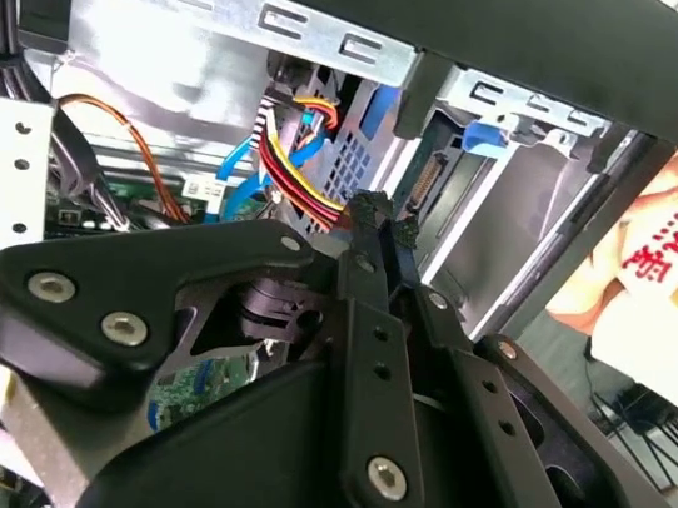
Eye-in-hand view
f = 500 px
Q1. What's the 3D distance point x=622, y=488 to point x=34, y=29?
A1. 14.2 centimetres

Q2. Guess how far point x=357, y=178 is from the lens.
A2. 21.4 centimetres

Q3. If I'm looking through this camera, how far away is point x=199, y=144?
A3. 31.3 centimetres

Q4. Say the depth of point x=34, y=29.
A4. 10.0 centimetres

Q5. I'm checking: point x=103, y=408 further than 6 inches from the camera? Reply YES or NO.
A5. NO

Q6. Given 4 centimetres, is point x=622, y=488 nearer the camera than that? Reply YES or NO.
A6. NO

